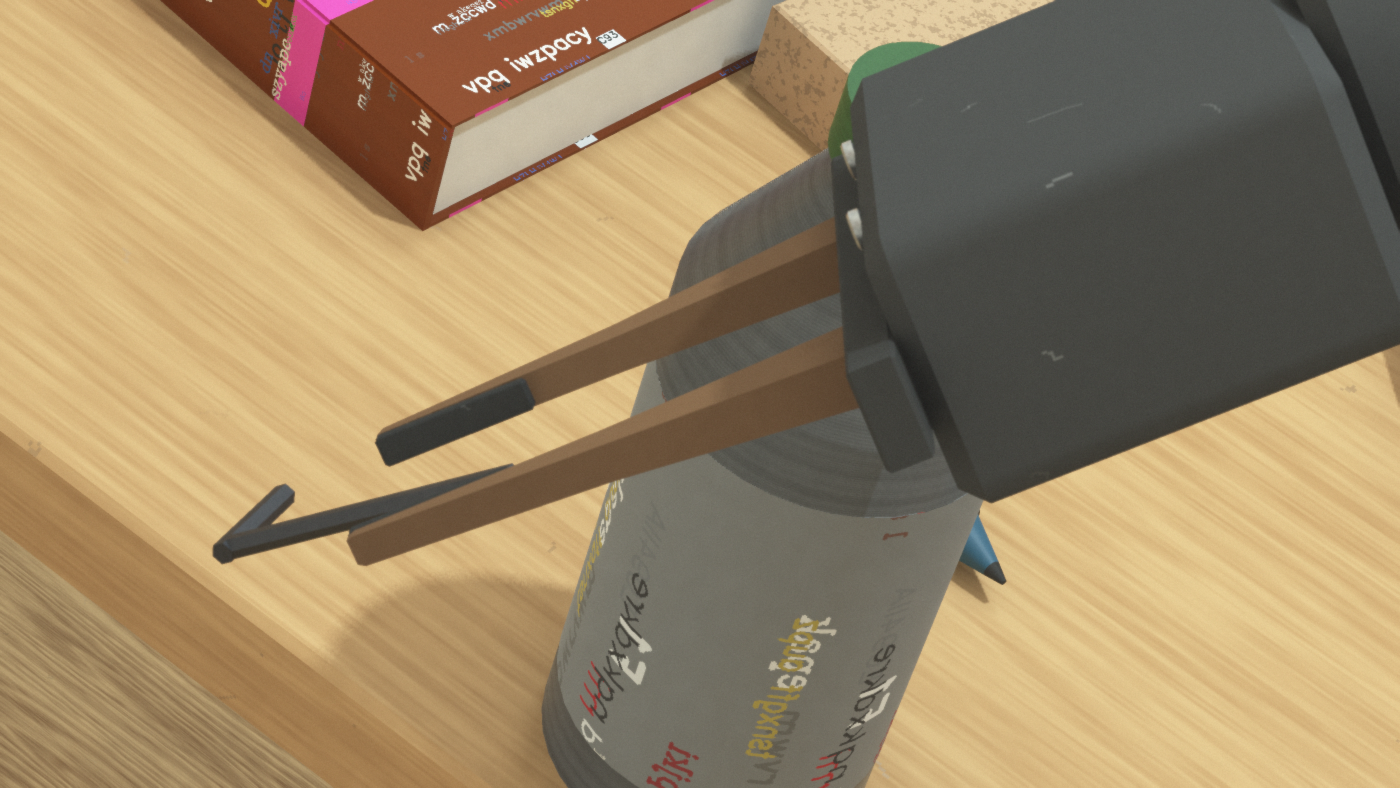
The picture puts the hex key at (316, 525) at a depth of 50.5 centimetres.
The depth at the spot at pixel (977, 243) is 45.3 centimetres.
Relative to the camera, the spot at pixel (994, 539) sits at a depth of 83.8 centimetres.
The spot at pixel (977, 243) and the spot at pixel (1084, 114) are 2.7 centimetres apart.
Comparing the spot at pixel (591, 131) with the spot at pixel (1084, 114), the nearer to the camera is the spot at pixel (1084, 114).
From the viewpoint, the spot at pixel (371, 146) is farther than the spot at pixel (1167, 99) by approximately 40.3 centimetres.
